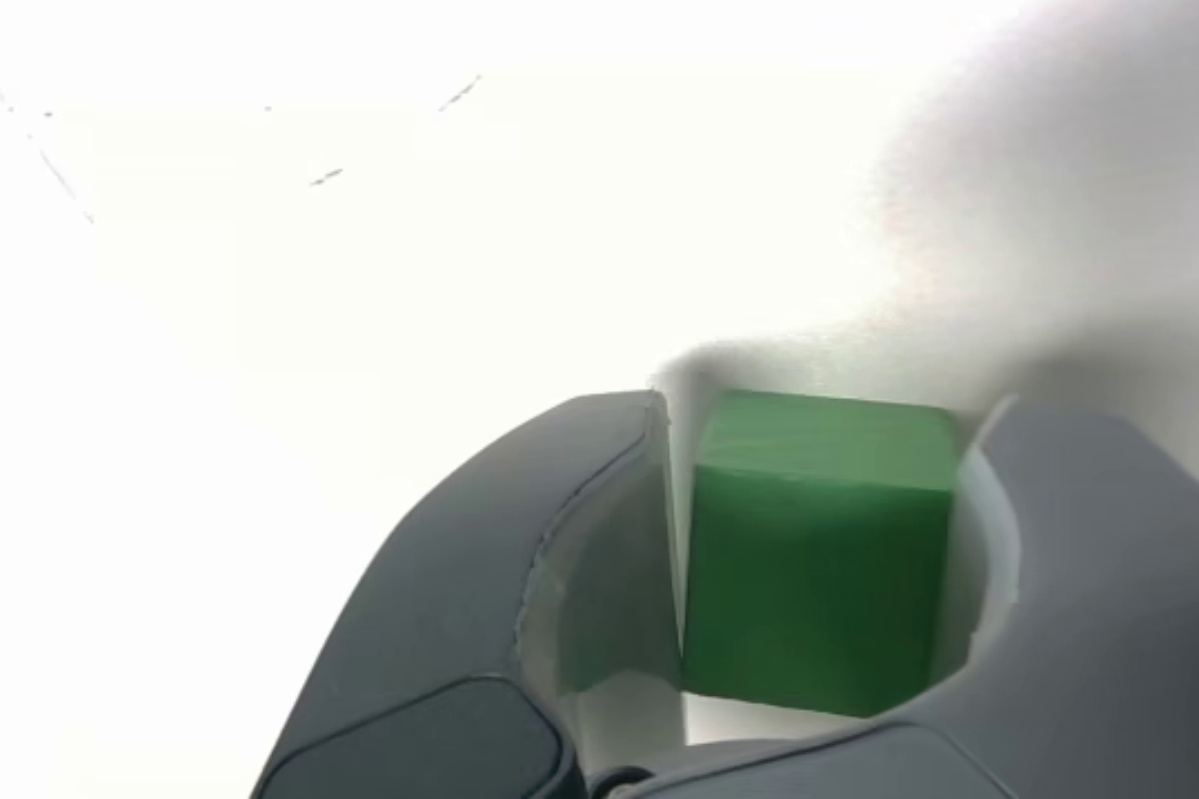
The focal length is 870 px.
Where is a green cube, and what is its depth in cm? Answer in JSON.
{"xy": [817, 553], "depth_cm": 11.9}
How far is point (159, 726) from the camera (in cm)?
22.3
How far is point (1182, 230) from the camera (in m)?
0.133
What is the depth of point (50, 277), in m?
0.177
